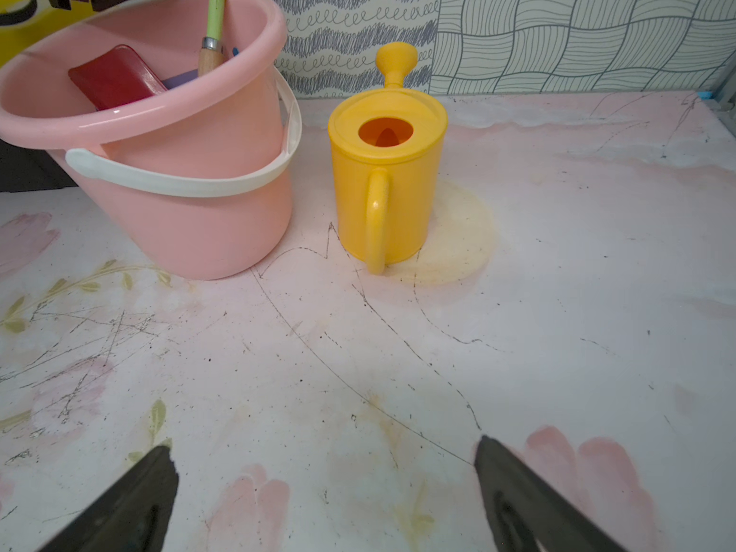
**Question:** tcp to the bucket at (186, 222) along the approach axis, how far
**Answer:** 7.2 in

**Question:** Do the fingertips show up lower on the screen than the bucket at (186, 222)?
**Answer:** yes

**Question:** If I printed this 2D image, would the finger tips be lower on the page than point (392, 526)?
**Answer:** no

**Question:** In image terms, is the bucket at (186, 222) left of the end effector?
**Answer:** yes

